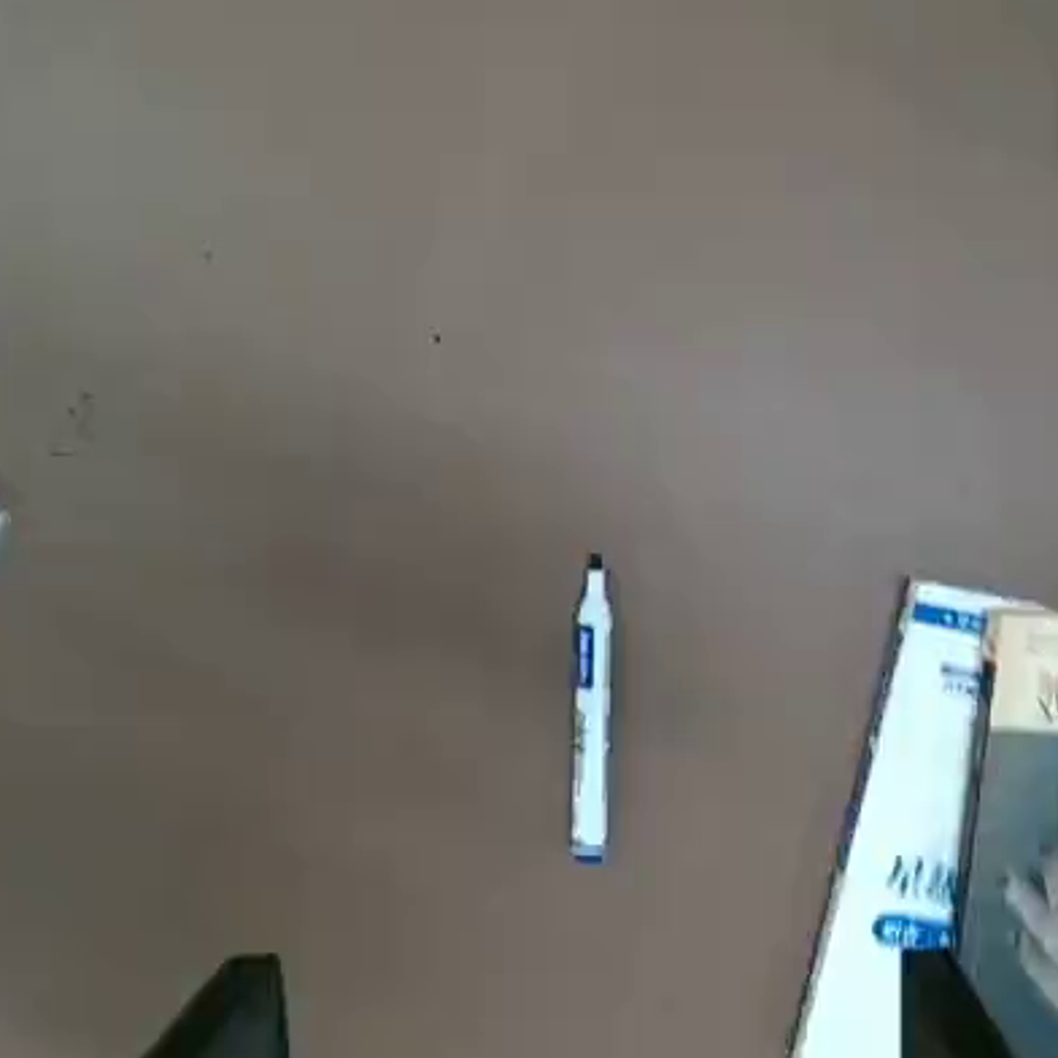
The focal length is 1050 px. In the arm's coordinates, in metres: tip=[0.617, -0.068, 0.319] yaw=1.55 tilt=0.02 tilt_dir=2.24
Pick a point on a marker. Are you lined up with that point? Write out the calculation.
Marker: at (592, 632)
Spot straight below the gripper: (634, 639)
Error right in the image ≈ -0.018 m
Error up in the image ≈ 0.005 m
Image right, in the arm's axes = (cos(yaw), sin(yaw)) = (cos(1.55), sin(1.55)) = (0.021, 1.000)
Image up, in the arm's axes = (-sin(yaw), cos(yaw)) = (-1.000, 0.021)
Move = error right * image right + error up * image up = -0.018 * (0.021, 1.000) + 0.005 * (-1.000, 0.021) = (-0.005, -0.018) m
Target = tip + move = (0.617, -0.068) + (-0.005, -0.018) = (0.612, -0.086) m
Length of the move = sqrt((-0.005)^2 + (-0.018)^2) = 0.019 m
Lined up (within 0.02 m)? 0.019 < 0.02, so yes
